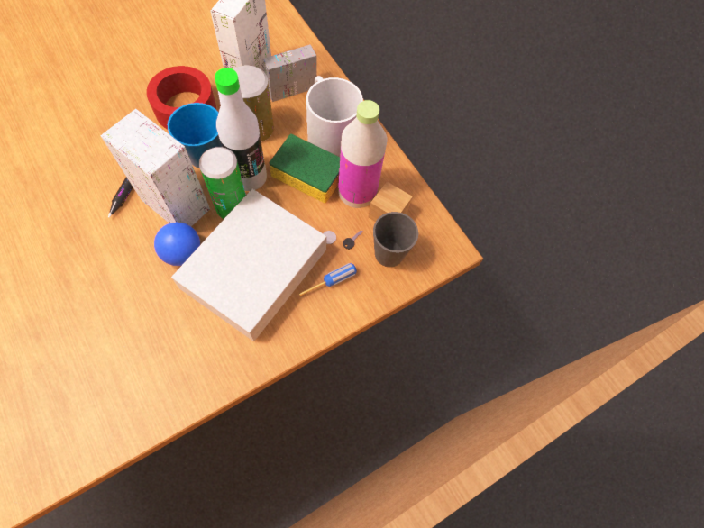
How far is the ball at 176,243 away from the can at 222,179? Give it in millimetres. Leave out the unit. 118
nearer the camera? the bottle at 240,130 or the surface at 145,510 bottle at 240,130
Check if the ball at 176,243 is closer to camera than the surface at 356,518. no
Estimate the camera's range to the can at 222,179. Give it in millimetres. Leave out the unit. 712
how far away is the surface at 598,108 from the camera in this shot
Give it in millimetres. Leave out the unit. 1893
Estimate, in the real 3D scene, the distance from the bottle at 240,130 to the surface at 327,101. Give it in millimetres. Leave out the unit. 215
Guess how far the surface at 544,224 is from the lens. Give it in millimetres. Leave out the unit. 1679
